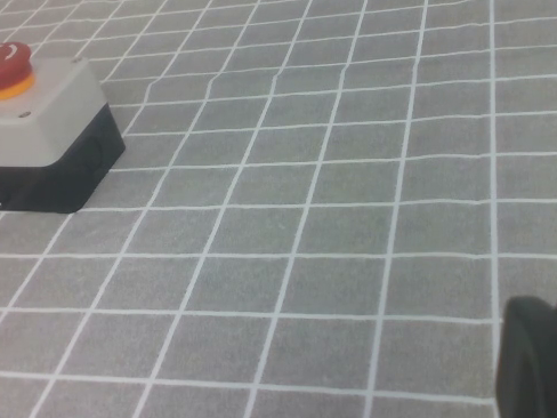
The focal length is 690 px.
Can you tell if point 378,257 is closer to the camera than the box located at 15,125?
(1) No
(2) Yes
2
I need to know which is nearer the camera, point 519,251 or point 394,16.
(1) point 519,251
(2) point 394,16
1
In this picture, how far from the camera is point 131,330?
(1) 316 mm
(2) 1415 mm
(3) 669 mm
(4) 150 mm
1
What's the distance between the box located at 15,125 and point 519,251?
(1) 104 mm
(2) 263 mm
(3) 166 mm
2
